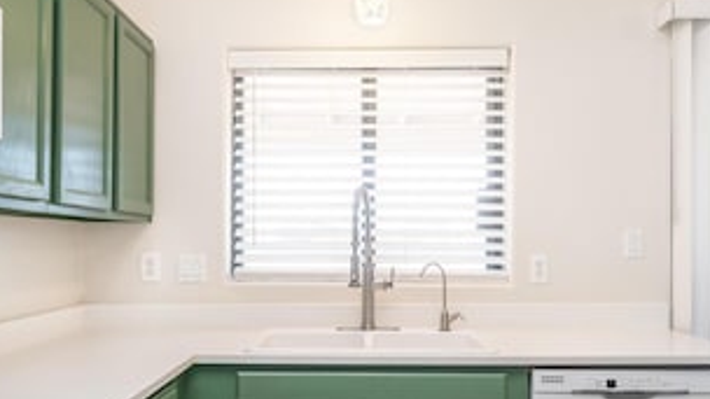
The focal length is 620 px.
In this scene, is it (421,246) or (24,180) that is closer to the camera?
(24,180)

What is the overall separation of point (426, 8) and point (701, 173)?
128 centimetres

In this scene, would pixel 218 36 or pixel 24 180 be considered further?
pixel 218 36

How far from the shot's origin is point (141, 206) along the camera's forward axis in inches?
92.7

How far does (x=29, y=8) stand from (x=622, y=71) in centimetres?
215

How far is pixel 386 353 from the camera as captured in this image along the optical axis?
1.92 m

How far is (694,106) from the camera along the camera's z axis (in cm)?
249

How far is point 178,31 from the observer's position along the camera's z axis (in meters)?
2.59

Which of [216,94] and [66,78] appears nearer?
[66,78]

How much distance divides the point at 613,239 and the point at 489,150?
618mm

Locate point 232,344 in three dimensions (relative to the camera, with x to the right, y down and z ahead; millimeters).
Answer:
(-418, 497, 2064)

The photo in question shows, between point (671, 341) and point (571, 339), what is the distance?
33 cm

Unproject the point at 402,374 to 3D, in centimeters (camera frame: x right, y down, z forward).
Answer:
(15, 56, 191)

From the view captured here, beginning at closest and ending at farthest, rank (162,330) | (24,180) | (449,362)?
(24,180)
(449,362)
(162,330)

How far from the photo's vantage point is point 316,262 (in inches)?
101

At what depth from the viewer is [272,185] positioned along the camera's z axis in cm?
260

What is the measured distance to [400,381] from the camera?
191 centimetres

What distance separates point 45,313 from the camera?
2170mm

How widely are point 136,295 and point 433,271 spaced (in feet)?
4.02

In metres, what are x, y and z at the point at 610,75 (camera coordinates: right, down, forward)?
(1.04, -0.50, 2.57)

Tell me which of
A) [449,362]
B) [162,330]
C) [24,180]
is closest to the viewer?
[24,180]

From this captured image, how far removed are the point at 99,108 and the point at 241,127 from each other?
0.73 meters

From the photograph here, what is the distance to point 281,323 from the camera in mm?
2486
